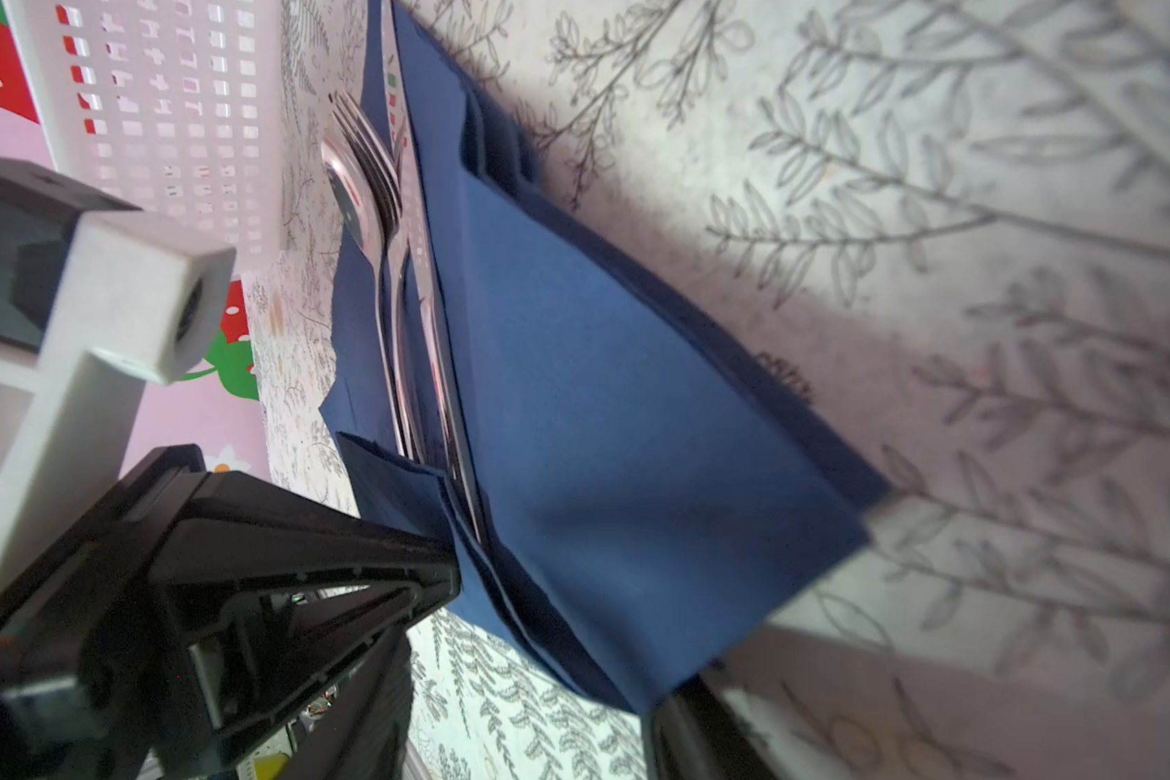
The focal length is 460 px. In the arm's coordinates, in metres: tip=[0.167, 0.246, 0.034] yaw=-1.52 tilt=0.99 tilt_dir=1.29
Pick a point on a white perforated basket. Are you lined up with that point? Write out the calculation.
White perforated basket: pixel (153, 69)
Going straight down, the gripper lands at: (571, 628)
Offset right in the image ~ -0.240 m
Offset up in the image ~ 0.169 m
Image right, in the arm's axes = (cos(yaw), sin(yaw)) = (cos(-1.52), sin(-1.52)) = (0.051, -0.999)
Image up, in the arm's axes = (-sin(yaw), cos(yaw)) = (0.999, 0.051)
Move = offset right * image right + offset up * image up = -0.240 * (0.051, -0.999) + 0.169 * (0.999, 0.051) = (0.157, 0.248) m
Goal = tip + move = (0.167, 0.246) + (0.157, 0.248) = (0.324, 0.494) m
Length of the move = sqrt(0.157**2 + 0.248**2) = 0.294 m
Lined up (within 0.02 m)? 0.294 >= 0.02, so no
